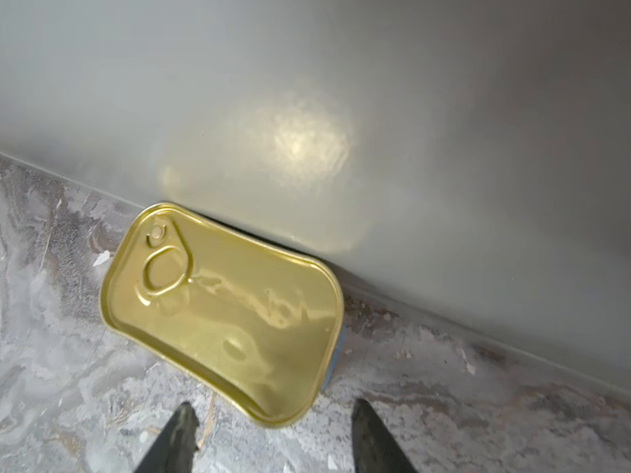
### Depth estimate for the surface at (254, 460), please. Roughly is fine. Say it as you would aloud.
Six inches.

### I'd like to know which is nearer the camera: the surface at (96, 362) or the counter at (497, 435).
The counter at (497, 435).

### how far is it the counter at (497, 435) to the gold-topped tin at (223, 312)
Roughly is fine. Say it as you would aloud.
Five inches.

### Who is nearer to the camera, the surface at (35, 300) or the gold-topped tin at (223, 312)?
The gold-topped tin at (223, 312).

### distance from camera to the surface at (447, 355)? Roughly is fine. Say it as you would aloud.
Six inches.

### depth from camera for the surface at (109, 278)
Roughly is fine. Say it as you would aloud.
Five inches.

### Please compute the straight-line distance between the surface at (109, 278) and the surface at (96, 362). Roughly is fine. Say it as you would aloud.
Three inches.

